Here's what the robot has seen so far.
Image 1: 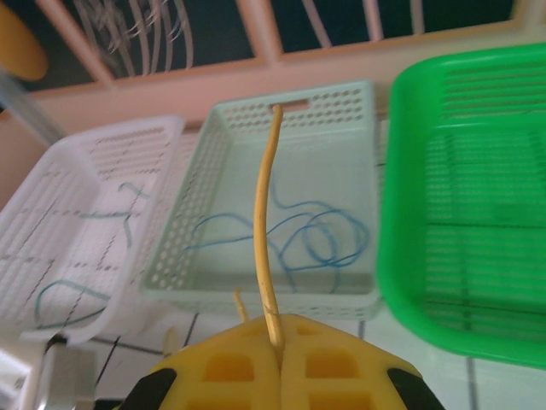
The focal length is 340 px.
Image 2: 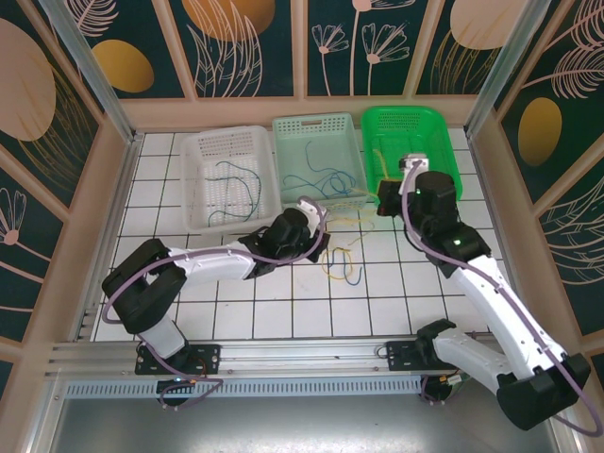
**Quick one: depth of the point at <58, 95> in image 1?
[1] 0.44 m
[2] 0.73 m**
[2]

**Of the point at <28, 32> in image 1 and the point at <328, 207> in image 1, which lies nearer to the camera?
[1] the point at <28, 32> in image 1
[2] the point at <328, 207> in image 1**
[2]

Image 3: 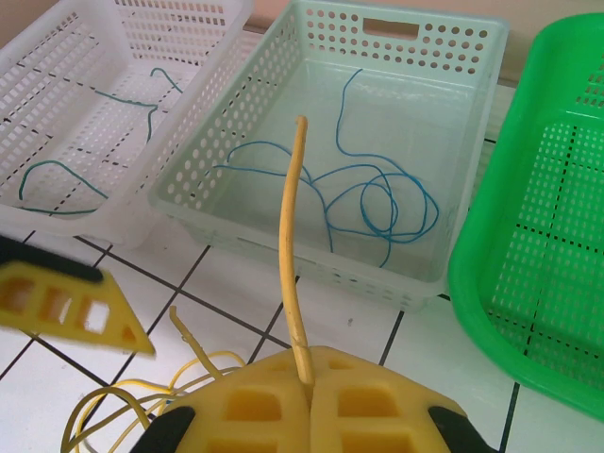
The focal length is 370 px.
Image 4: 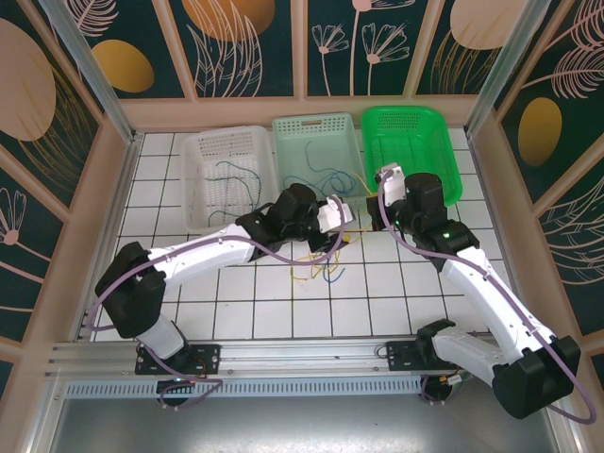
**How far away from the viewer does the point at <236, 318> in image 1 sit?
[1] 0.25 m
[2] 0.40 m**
[2]

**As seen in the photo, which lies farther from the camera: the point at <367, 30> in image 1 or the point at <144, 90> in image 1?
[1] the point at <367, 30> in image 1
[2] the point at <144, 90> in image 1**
[2]

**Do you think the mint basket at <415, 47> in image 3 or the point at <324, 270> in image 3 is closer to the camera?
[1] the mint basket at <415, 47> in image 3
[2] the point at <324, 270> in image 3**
[2]

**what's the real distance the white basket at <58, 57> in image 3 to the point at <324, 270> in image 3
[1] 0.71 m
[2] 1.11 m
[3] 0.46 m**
[3]

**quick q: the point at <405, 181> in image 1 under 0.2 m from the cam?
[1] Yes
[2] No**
[2]

